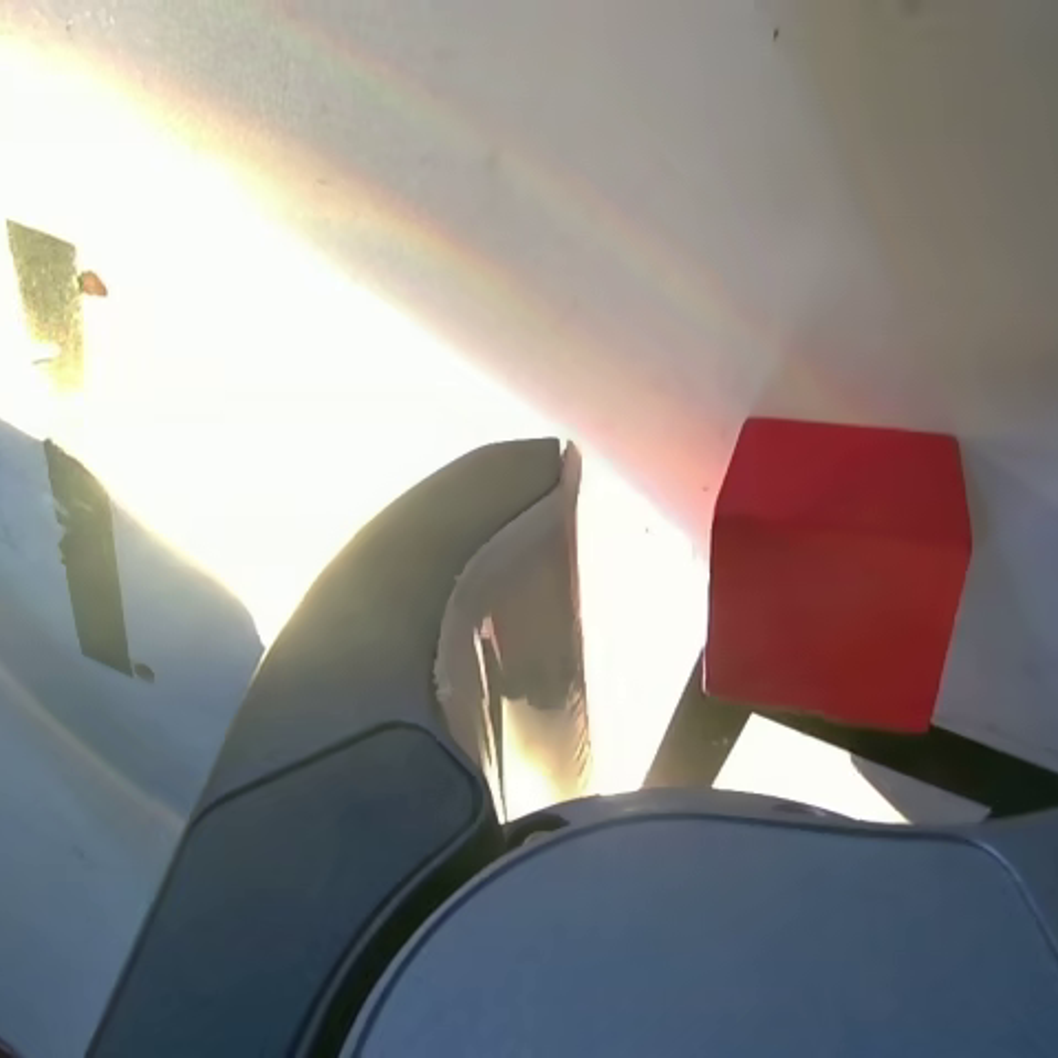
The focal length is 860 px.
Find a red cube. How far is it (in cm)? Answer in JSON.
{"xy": [838, 541], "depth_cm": 13.6}
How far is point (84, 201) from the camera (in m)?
0.196
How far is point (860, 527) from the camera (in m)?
0.136
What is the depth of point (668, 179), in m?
0.155
